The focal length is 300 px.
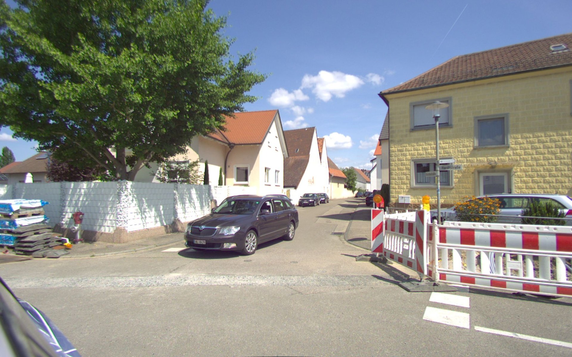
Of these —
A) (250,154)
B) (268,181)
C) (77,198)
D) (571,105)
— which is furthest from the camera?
(268,181)

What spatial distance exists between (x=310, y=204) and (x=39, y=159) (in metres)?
36.7

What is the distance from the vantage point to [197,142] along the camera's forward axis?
19081mm

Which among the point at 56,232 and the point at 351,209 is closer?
the point at 56,232

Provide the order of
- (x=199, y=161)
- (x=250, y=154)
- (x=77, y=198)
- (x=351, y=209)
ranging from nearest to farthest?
(x=77, y=198), (x=199, y=161), (x=250, y=154), (x=351, y=209)

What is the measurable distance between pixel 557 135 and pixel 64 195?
19171mm

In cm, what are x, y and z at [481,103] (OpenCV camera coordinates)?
(921, -330, 1370)

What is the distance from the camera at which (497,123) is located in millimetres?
15695

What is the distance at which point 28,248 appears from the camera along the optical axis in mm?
8055

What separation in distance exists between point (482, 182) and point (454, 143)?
2137mm

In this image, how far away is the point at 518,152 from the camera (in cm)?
1289

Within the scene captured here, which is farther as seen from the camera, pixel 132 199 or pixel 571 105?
pixel 571 105

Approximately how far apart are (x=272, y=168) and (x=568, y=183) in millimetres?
18434

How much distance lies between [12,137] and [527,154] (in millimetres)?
20031

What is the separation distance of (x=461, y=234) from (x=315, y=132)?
39593 mm

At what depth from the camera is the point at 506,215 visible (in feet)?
30.1

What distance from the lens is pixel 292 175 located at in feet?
120

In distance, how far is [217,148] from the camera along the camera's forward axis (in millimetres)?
21570

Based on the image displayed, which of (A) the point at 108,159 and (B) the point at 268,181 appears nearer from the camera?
(A) the point at 108,159

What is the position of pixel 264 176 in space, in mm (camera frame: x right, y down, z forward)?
(-1313, -59, 23406)

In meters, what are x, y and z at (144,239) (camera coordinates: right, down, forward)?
(-4.42, 1.96, 9.57)

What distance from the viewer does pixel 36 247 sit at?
26.5 ft

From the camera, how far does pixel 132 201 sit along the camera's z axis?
9.91 metres
